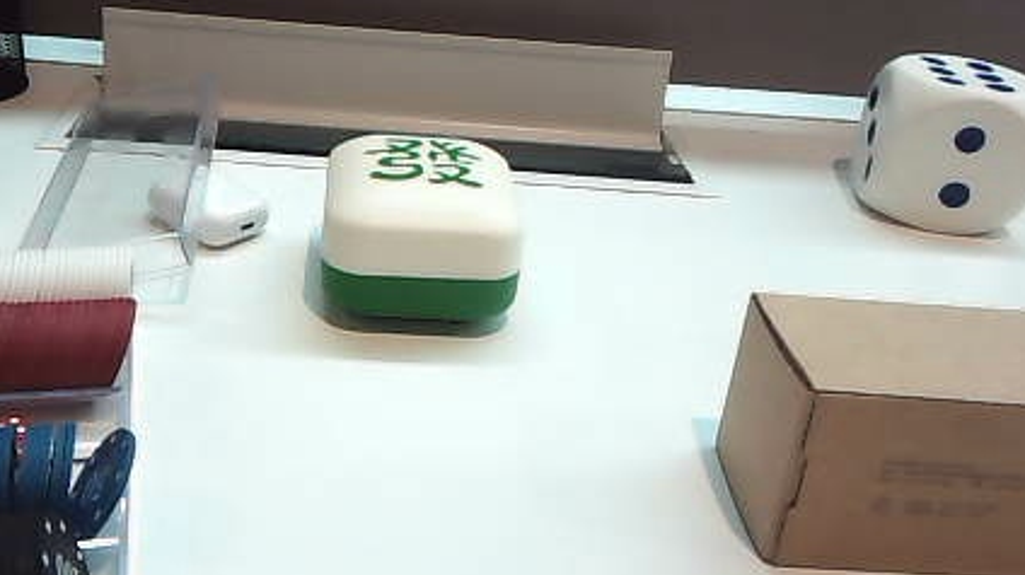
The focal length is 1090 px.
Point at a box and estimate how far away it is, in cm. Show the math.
Position in the image: (910, 438)
Edge pixels: (933, 570), (948, 308)
Apparent span = sqrt((948 - 933)^2 + (570 - 308)^2) = 262 px
Physical span: about 8.8 cm
Distance = focal length * physical span / apparent span = 1090 * 8.8 / 262 = 36.6 cm
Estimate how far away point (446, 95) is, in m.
0.712
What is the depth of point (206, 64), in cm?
70.7
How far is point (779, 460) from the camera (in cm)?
34.8
